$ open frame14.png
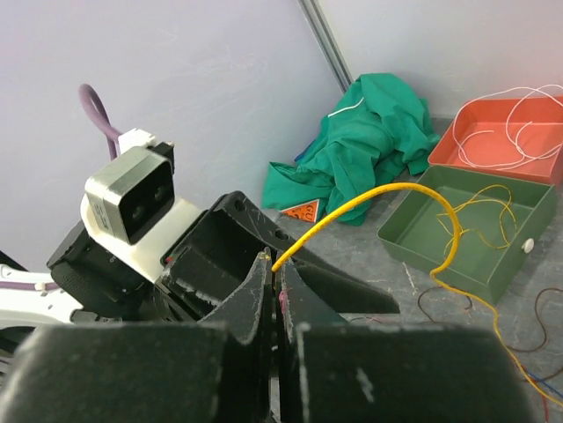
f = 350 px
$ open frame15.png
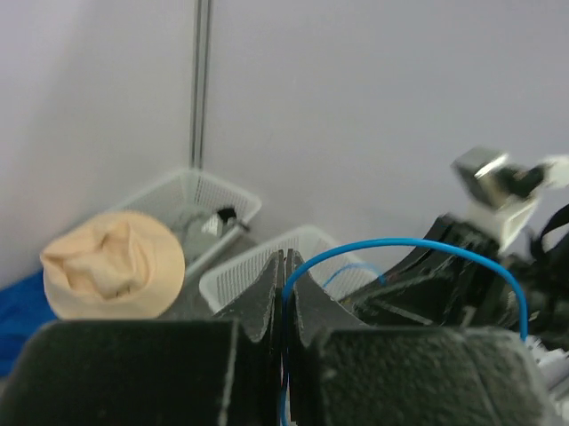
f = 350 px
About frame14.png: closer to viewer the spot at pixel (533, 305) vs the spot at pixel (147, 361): spot at pixel (147, 361)
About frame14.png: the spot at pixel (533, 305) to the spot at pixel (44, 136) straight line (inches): 32.4
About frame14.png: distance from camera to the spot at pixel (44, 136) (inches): 24.1
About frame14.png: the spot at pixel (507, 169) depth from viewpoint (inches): 23.8
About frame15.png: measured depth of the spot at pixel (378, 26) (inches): 24.3
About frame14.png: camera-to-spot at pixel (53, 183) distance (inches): 25.2
